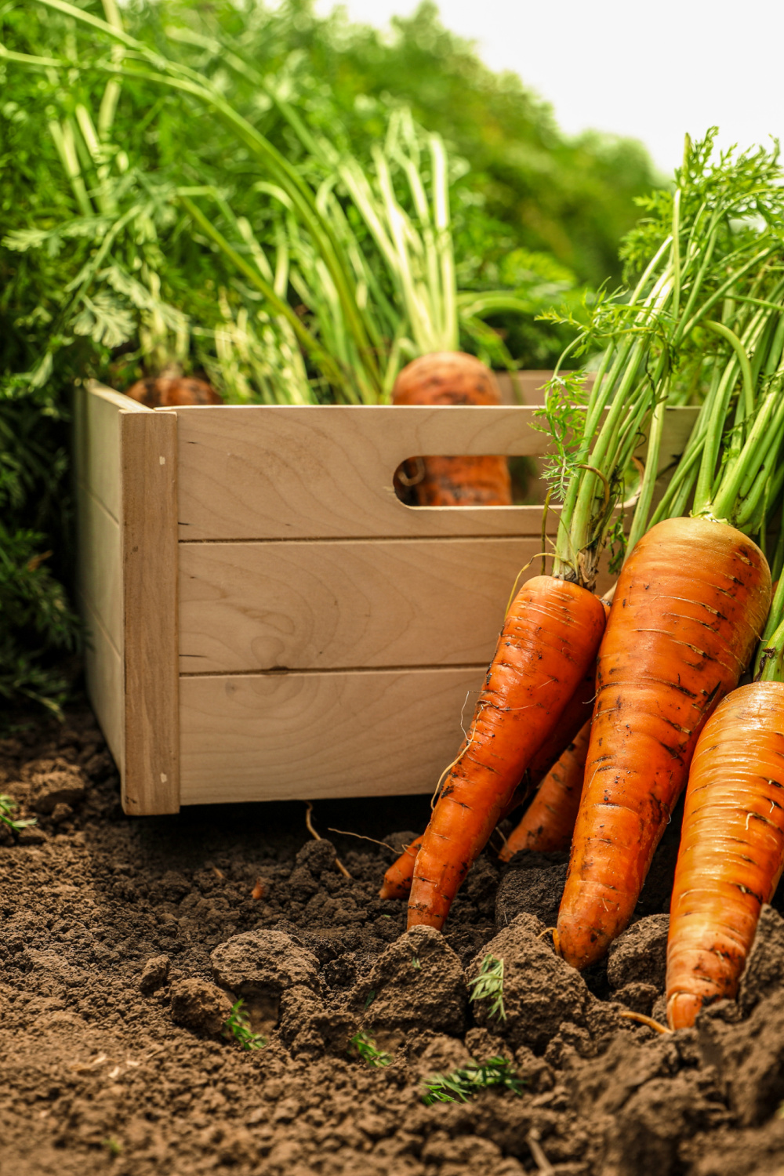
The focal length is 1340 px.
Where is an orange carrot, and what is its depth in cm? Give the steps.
Location: (656, 710)
Opposite edges: (575, 964), (713, 520)
Size in the image = sqrt((713 - 575)**2 + (964 - 520)**2) = 465 px
Actual size ~ 19.5 cm
Distance = focal length * actual size / size in the image = 1340 * 19.5 / 465 = 56.2 cm
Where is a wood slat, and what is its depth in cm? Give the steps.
Location: (347, 468)
Opposite edges: (181, 479), (678, 451)
Size in the image = sqrt((678 - 181)**2 + (479 - 451)**2) = 498 px
Actual size ~ 23.0 cm
Distance = focal length * actual size / size in the image = 1340 * 23.0 / 498 = 61.9 cm
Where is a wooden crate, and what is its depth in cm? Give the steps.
Location: (291, 595)
Opposite edges: (93, 642), (680, 449)
Size in the image = sqrt((680 - 93)**2 + (642 - 449)**2) = 618 px
Actual size ~ 29.1 cm
Distance = focal length * actual size / size in the image = 1340 * 29.1 / 618 = 63.1 cm
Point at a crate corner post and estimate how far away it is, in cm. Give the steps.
Location: (152, 611)
Opposite edges: (148, 413), (152, 811)
Size in the image = sqrt((152 - 148)**2 + (811 - 413)**2) = 398 px
Actual size ~ 18.1 cm
Distance = focal length * actual size / size in the image = 1340 * 18.1 / 398 = 60.9 cm
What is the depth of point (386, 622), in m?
0.638
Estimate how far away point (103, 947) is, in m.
0.556
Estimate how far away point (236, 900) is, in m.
0.593
